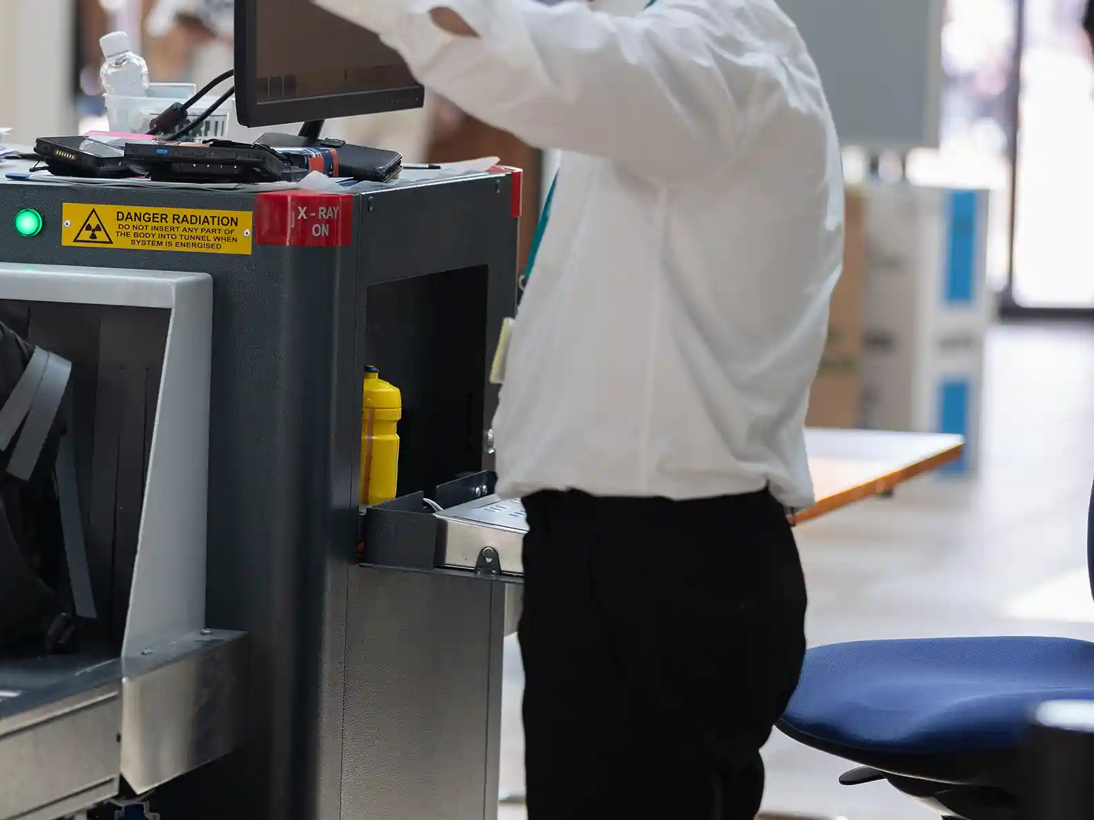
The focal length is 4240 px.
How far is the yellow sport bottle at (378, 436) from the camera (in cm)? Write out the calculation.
Edges: (376, 367), (372, 506)
Real size ≈ 14.6 cm
Size in the image = √((376 − 372)² + (506 − 367)²) = 139 px
Depth = focal length × real size ÷ size in the image = 4240 × 14.6 ÷ 139 = 445.4 cm
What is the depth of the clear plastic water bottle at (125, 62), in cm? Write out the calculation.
Edges: (122, 31), (122, 96)
Real size ≈ 8.1 cm
Size in the image = 96 − 31 = 65 px
Depth = focal length × real size ÷ size in the image = 4240 × 8.1 ÷ 65 = 528.4 cm
